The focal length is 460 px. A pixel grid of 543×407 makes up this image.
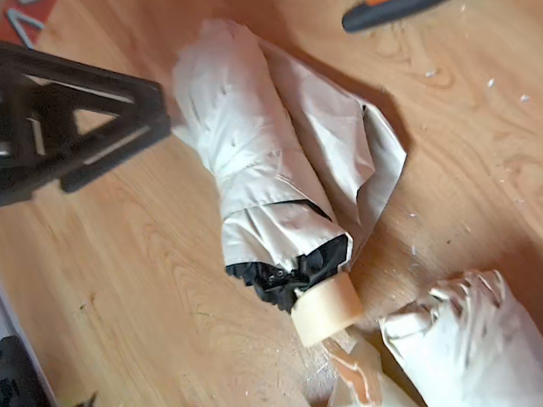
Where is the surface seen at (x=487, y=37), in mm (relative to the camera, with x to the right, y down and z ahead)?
(116, -83, 226)

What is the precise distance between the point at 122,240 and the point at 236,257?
0.169 m

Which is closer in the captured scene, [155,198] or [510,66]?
[510,66]

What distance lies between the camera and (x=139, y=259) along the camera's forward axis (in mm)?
374

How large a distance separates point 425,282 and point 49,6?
0.438 meters

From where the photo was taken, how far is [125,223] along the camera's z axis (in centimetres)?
38.4

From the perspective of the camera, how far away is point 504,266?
0.730 feet

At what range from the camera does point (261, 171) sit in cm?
25.0

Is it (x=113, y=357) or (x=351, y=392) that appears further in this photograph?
(x=113, y=357)

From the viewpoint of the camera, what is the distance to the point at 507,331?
18.7cm

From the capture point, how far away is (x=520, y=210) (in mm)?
218

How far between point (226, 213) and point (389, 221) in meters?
0.092

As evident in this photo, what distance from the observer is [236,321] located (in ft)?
1.050

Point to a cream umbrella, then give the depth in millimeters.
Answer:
(264, 164), 251 millimeters

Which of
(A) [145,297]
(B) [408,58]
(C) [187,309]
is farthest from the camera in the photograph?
(A) [145,297]

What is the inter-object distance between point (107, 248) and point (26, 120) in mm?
206

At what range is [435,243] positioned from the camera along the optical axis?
0.243 m

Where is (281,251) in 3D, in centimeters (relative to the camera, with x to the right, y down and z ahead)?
(0.6, 2.2, 24.1)
